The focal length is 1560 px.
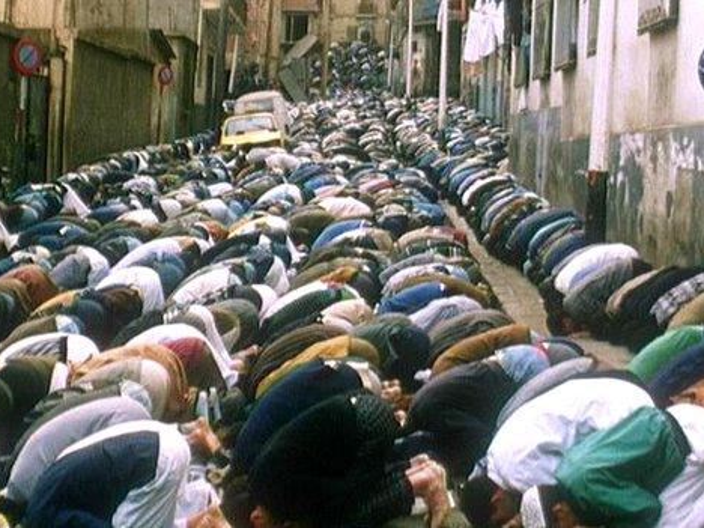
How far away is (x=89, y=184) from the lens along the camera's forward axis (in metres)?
23.7

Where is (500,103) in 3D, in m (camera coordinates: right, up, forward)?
(3.53, 3.84, 37.17)

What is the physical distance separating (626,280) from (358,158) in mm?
19774

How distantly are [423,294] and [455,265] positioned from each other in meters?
1.77

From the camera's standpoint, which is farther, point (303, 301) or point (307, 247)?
point (307, 247)

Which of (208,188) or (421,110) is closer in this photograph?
(208,188)

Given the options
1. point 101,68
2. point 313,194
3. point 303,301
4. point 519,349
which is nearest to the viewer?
point 519,349

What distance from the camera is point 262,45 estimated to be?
68.6 metres

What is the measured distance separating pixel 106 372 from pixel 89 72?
1907 centimetres

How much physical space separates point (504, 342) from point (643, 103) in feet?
24.4

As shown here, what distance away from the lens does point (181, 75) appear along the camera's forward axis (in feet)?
138

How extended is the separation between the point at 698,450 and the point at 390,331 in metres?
3.51

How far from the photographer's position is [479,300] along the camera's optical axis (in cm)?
1280

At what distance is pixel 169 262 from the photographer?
49.5ft

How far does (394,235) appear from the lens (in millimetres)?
18477

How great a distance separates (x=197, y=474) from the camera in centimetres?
872

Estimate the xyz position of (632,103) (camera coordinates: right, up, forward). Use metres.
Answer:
(3.15, 1.81, 17.49)

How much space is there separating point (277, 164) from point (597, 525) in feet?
69.7

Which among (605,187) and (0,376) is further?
(605,187)

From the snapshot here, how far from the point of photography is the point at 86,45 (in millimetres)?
27537

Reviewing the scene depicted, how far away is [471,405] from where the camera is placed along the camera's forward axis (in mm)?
9236

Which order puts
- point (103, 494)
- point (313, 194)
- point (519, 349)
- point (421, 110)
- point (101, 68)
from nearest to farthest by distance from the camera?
point (103, 494) < point (519, 349) < point (313, 194) < point (101, 68) < point (421, 110)

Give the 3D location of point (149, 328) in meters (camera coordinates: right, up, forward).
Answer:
(-1.49, -0.48, 11.41)
